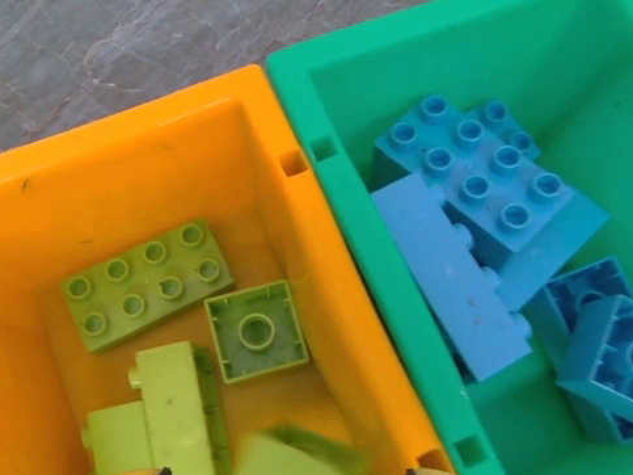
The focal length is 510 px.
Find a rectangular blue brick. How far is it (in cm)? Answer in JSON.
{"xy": [553, 310], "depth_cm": 18.6}
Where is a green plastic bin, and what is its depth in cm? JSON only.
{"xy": [591, 67], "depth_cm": 17.6}
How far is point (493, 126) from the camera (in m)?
0.21
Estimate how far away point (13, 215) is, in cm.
15.4
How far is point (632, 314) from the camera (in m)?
0.17
